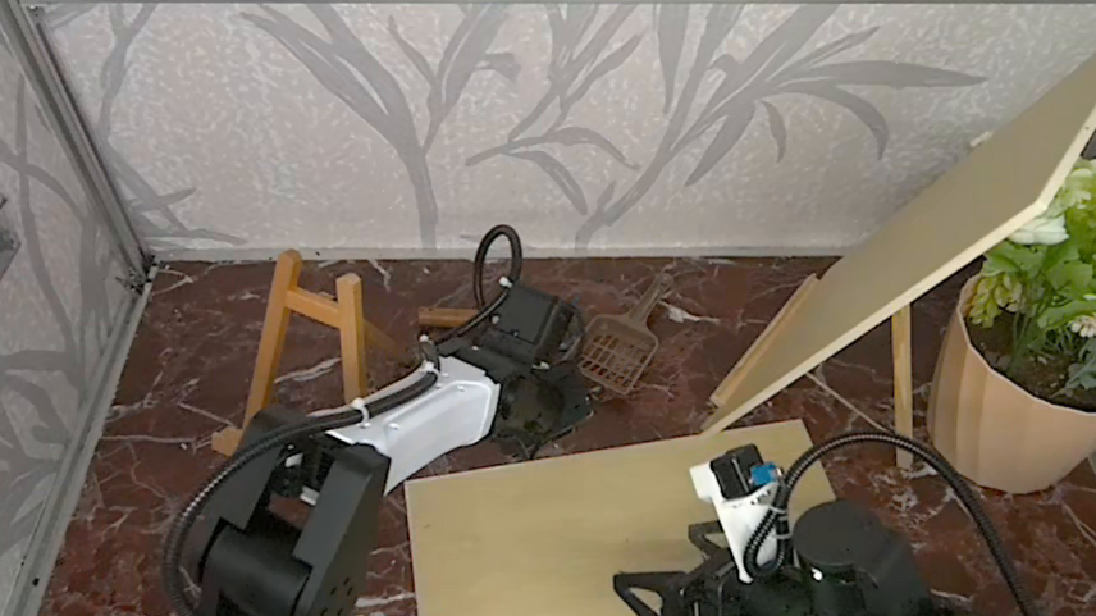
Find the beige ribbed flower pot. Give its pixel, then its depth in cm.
(986, 429), 93.2 cm
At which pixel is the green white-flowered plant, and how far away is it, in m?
(1068, 283), 0.840 m
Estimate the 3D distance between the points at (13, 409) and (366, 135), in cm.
49.3
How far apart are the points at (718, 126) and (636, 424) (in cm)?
37.4
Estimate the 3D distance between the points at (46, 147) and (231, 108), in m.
0.21
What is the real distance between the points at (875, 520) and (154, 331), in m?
0.90
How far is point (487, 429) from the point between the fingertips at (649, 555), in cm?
17.0
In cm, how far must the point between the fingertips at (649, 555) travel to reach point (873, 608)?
21.7
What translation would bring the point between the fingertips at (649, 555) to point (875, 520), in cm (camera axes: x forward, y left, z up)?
-16.9, -12.5, 6.1
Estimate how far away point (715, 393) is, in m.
0.99
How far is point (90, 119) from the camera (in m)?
1.09
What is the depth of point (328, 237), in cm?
125.2
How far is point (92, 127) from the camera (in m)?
1.10
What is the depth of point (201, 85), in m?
1.08
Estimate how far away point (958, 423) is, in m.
0.96
